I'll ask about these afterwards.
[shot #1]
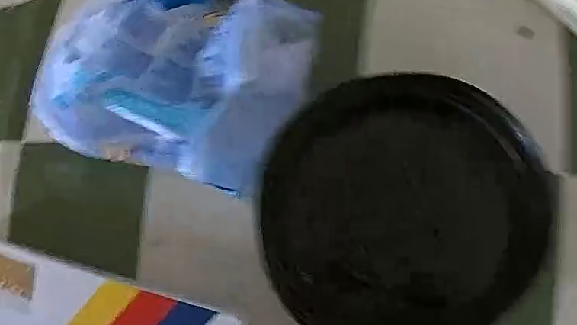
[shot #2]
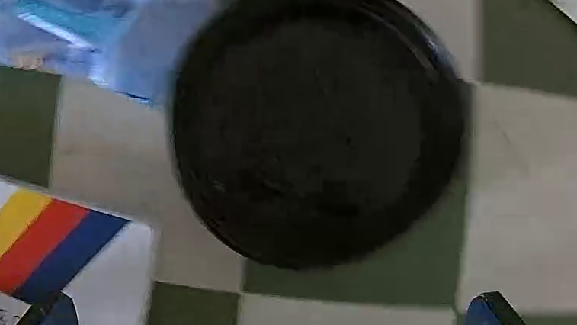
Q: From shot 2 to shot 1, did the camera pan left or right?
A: left
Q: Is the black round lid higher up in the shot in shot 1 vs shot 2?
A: no
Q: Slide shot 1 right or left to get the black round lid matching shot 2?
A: left
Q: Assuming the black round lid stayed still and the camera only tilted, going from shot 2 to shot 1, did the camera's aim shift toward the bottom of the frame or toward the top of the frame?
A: toward the top of the frame
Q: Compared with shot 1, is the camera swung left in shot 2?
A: no
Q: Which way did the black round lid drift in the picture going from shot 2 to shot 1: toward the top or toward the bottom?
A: toward the bottom
